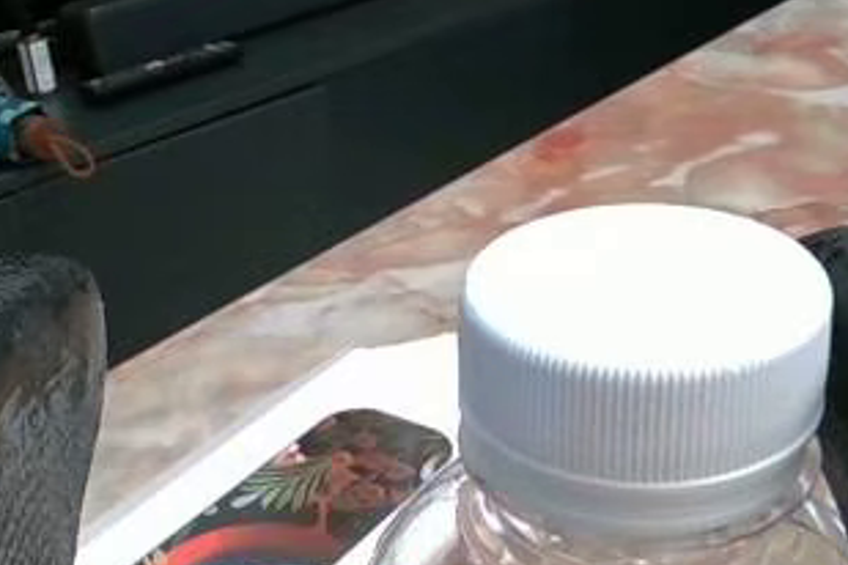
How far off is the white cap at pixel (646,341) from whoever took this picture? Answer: Its depth is about 76 mm.
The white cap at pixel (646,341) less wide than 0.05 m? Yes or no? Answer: yes
